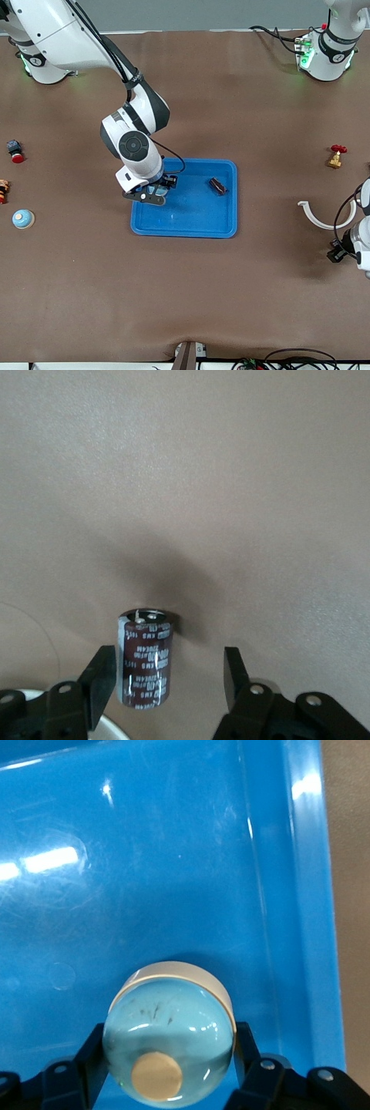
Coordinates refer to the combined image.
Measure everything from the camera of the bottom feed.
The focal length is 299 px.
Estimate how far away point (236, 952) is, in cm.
15.6
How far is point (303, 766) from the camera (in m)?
0.110
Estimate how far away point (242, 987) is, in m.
0.160
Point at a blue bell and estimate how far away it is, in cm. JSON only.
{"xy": [167, 1040], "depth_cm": 11.6}
